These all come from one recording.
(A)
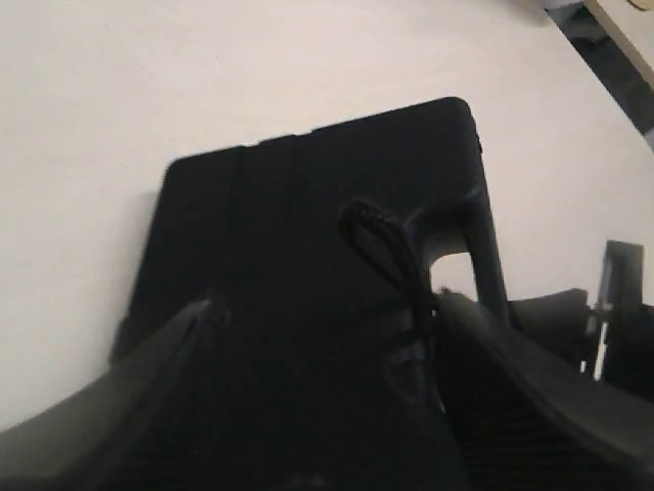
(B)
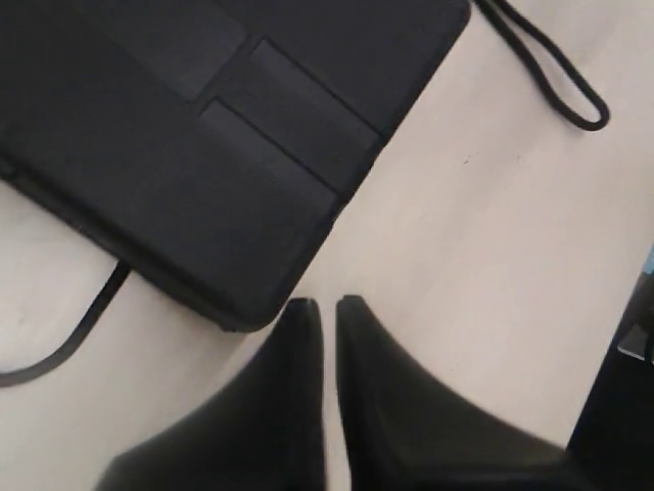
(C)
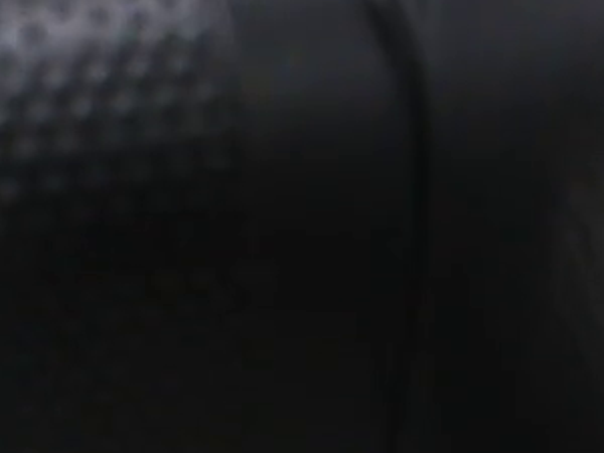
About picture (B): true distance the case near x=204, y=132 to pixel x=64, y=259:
97 mm
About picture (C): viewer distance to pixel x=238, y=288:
61 mm
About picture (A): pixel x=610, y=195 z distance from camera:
691 mm
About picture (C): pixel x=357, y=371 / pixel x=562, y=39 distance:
25 mm
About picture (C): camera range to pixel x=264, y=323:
62 mm
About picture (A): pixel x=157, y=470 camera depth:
79 mm
